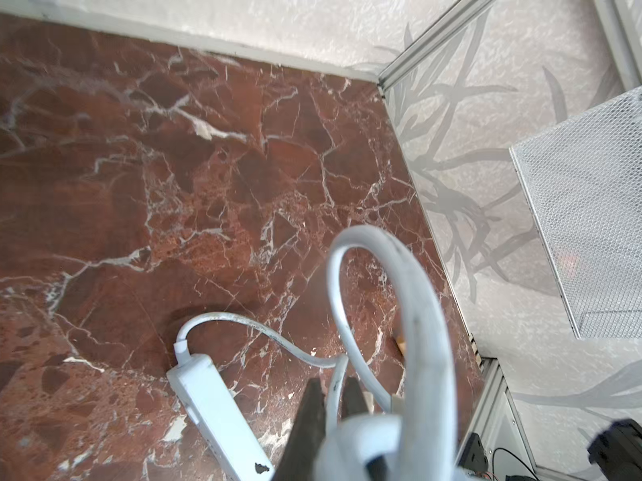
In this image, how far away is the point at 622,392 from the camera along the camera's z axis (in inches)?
20.48

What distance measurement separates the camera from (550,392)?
0.615 meters

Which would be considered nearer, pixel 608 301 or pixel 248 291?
pixel 248 291

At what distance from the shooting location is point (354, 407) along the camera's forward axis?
0.078 meters

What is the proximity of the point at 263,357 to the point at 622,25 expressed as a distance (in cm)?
68.8

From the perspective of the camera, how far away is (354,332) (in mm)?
403

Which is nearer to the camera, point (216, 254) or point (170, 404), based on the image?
point (170, 404)

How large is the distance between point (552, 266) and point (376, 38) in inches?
20.49

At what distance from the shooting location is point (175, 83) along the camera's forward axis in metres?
0.321

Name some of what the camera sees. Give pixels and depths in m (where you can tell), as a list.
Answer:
- cord (422,317)
- strip (218,416): 0.239 m

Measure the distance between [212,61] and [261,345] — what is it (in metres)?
0.342

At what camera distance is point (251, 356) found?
30.4cm

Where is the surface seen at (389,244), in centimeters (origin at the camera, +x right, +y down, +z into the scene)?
(1.8, 0.1, 7.1)

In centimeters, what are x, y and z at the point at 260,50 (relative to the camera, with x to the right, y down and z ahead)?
(-9.4, -28.1, 42.9)

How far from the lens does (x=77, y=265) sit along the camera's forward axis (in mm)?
234

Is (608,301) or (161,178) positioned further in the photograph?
(608,301)

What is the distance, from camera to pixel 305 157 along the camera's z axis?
423 mm

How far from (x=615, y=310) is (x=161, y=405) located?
2.372ft
